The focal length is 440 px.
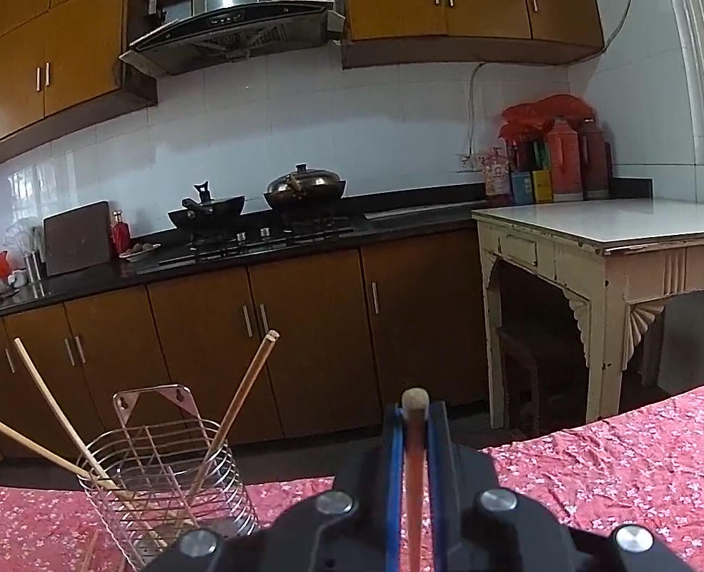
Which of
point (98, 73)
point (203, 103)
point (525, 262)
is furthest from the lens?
point (203, 103)

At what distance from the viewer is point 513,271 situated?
4.380 feet

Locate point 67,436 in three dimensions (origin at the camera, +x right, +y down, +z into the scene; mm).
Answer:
(-1201, 587, 1461)

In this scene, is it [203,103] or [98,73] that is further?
[203,103]

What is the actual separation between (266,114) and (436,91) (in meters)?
0.75

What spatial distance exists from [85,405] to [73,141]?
3.999 feet

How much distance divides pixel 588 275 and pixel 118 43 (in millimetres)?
1753

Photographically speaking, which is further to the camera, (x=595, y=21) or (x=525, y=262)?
(x=595, y=21)

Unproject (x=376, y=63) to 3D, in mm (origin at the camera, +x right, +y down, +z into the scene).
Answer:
(77, -962, 1725)

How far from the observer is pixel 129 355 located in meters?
1.40

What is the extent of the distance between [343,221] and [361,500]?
64.62 inches

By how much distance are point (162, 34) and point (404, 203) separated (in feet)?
4.03

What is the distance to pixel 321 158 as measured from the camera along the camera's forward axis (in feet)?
6.03

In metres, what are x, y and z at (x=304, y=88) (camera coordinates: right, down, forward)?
(-0.225, -0.852, 1.769)

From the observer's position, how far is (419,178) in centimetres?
187.8

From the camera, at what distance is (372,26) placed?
1391mm

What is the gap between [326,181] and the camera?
5.037ft

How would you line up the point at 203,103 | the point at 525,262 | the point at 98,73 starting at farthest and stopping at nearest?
the point at 203,103
the point at 98,73
the point at 525,262

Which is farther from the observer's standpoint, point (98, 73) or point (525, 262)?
point (98, 73)

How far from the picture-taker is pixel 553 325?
1.19 metres

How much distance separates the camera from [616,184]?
158.3 cm

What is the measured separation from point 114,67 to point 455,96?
1451 mm

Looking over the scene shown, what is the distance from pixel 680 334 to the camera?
1.31 m
